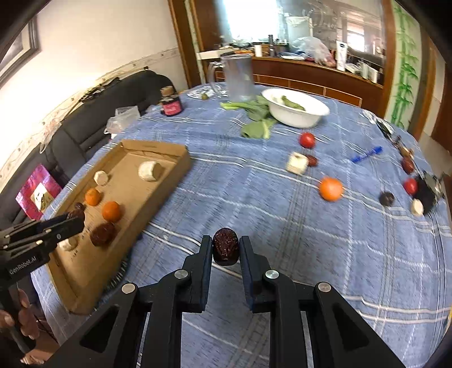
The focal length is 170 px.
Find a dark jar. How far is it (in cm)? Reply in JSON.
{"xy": [171, 105], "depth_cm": 43.5}
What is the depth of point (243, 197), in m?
0.234
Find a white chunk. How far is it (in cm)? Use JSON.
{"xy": [297, 163], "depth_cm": 23.1}
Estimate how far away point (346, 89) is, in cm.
56.9
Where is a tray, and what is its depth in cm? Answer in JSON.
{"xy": [167, 175], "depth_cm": 23.5}
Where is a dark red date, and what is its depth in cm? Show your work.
Position in the image: (225, 250)
Opposite edges: (225, 227), (226, 265)
Span in pixels = √((226 - 225)² + (265 - 227)²) = 38 px
Physical span ≈ 2.8 cm
Depth = focal length · physical span / span in pixels = 170 · 2.8 / 38 = 12.5 cm
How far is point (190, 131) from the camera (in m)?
0.327
